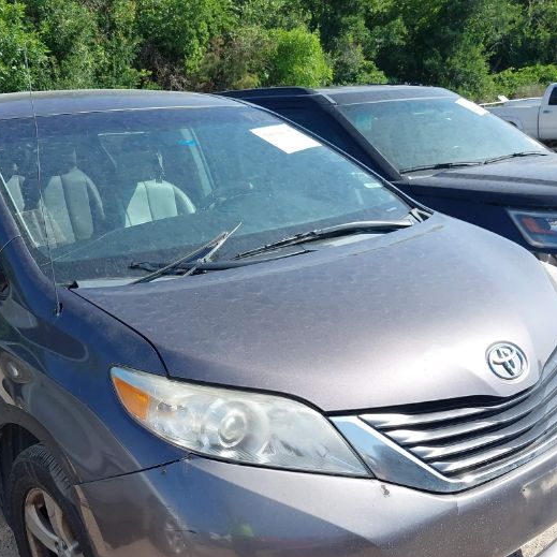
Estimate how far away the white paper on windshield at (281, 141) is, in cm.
350.0
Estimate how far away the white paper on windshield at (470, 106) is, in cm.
585.9
